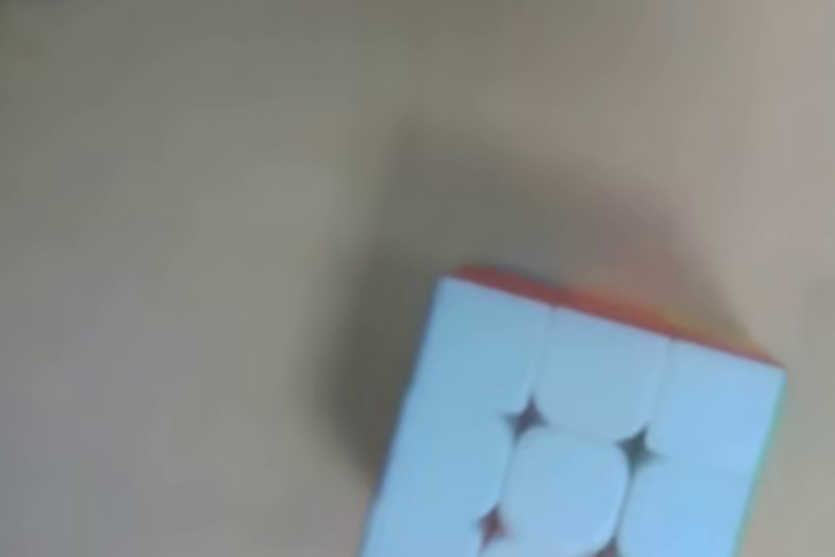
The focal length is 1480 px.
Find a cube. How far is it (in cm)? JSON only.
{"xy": [582, 439], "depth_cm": 21.6}
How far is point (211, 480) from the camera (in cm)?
27.7
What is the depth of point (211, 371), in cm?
27.5
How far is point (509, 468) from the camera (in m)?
0.217
